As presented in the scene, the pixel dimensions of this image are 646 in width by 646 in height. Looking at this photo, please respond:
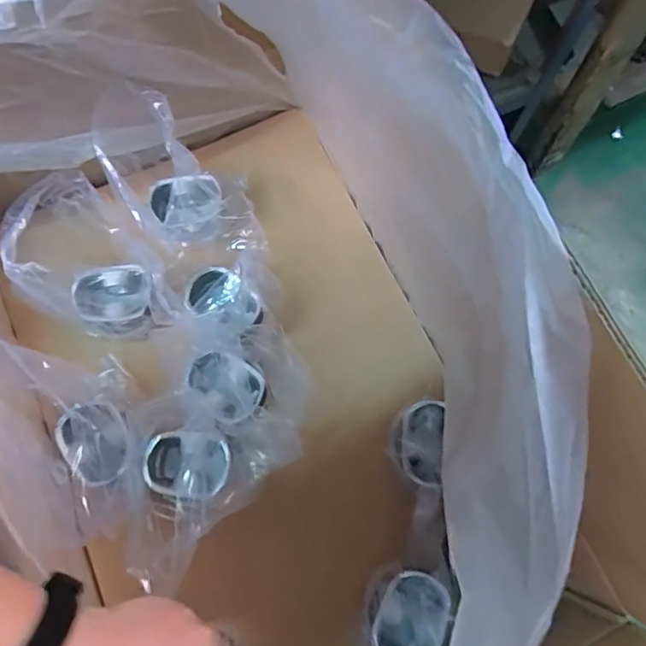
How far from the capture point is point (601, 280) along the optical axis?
1.30 m

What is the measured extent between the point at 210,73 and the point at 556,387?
0.44 meters

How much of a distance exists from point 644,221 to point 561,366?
4.315ft

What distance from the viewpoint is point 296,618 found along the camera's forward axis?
1.527 ft

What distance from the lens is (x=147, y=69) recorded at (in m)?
0.46

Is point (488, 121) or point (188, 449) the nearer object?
point (488, 121)

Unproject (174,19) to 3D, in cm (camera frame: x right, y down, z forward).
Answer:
(-12.1, -24.7, 42.4)

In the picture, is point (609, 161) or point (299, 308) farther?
point (609, 161)

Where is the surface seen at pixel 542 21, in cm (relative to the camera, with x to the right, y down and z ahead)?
(49.2, -67.6, 116.9)

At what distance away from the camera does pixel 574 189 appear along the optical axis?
133.9 cm

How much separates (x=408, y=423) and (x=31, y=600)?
31.2cm

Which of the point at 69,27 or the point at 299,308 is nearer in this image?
the point at 69,27

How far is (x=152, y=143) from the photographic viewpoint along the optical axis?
1.714 ft

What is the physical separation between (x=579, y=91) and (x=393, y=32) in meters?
1.02

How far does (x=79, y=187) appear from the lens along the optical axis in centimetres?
47.7

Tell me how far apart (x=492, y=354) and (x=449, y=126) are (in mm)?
122

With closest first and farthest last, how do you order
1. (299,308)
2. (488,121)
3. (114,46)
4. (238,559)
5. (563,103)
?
(488,121)
(114,46)
(238,559)
(299,308)
(563,103)

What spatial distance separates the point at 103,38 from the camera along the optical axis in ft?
1.35

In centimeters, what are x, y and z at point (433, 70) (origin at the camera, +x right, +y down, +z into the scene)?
(5.0, -11.4, 23.4)

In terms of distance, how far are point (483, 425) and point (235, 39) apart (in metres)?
0.40

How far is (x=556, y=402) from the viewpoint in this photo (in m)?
0.21

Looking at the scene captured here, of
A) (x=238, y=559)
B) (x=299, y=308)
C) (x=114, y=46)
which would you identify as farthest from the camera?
(x=299, y=308)

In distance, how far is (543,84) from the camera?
0.94m
